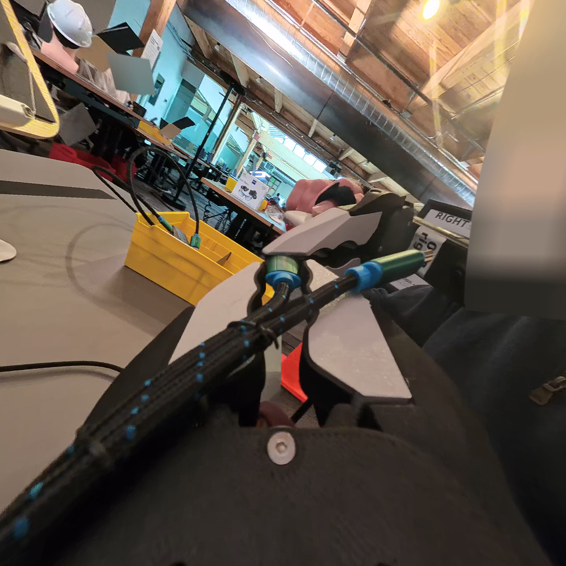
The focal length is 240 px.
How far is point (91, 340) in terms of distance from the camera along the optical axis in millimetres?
278

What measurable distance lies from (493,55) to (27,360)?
3.962 metres

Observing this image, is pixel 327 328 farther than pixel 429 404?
Yes

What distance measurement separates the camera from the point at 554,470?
166 mm

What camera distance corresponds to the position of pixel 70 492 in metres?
0.043

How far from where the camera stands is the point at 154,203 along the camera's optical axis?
3.217 meters

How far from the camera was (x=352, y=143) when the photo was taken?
13.125 feet

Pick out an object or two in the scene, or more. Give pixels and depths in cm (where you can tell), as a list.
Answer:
- grey table [76, 306]: 30.4 cm
- yellow bin [171, 260]: 42.1 cm
- thin black cable [55, 365]

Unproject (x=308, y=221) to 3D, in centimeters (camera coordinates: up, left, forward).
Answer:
(4.1, -1.7, 15.7)

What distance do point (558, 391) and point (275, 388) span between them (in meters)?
0.319

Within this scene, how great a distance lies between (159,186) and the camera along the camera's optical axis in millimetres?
4063

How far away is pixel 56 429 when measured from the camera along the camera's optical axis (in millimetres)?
195

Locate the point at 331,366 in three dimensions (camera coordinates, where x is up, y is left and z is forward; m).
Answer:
(-0.024, -0.014, 0.069)

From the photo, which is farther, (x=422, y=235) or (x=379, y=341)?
(x=422, y=235)

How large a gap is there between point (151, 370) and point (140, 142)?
12.246ft

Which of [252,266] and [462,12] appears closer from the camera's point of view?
[252,266]

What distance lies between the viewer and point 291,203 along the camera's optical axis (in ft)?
0.765

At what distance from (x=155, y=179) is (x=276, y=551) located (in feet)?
15.583
